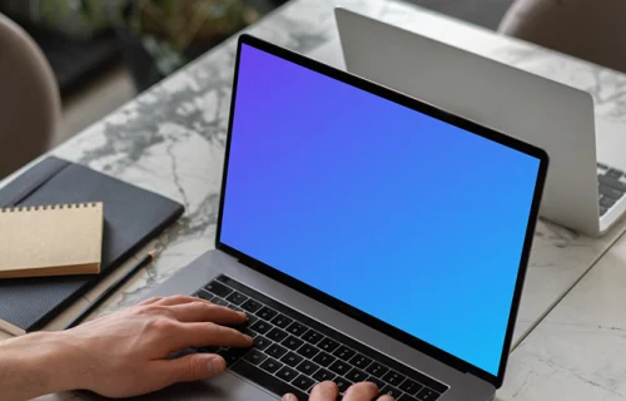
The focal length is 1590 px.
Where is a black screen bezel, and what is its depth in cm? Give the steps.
Position in the image: (426, 112)
Opposite edges: (238, 41), (511, 340)
Size in pixels = √((511 − 238)² + (340 − 41)²) = 405 px
Actual size ≈ 38.5 cm
Depth = focal length × actual size ÷ size in pixels = 1590 × 38.5 ÷ 405 = 151.1 cm
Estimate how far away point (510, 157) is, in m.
1.419
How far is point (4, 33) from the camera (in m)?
2.005
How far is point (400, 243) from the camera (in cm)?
151.6
